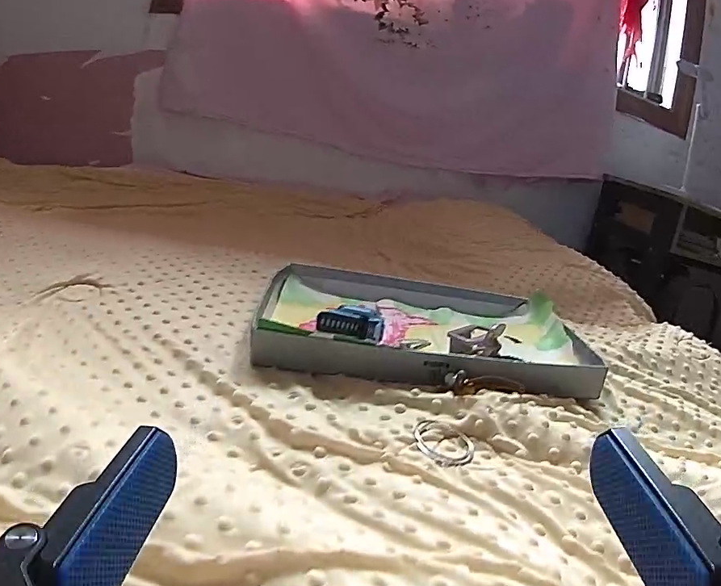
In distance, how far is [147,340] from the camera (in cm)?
43.2

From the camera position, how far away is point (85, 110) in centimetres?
126.8

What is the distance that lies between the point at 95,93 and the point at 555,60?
1.381m

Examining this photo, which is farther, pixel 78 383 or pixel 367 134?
pixel 367 134

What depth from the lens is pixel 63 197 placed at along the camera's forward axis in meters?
1.050

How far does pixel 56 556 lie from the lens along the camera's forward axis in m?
0.061

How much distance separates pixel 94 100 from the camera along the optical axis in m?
1.262

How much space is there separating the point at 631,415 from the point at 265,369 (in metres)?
0.361

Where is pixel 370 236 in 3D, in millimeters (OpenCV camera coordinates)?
(23, -134, 1186)

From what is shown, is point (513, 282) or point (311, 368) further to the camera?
point (513, 282)

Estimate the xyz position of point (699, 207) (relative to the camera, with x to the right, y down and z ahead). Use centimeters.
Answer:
(88.9, -22.5, 107.6)

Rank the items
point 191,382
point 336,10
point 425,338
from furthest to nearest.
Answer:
1. point 336,10
2. point 425,338
3. point 191,382

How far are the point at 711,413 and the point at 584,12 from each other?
1315 mm

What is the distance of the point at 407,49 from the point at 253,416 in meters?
1.219

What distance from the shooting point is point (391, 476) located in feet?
1.007

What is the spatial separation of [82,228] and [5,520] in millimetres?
624

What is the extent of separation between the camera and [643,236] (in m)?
1.205

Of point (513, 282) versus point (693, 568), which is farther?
point (513, 282)

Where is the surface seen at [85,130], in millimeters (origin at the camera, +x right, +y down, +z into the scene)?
(-841, -489, 1289)

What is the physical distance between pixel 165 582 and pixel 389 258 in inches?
36.02

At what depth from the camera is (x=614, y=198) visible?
4.459 feet

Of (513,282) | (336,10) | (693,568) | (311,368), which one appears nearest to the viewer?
(693,568)

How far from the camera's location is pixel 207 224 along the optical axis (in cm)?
104.1
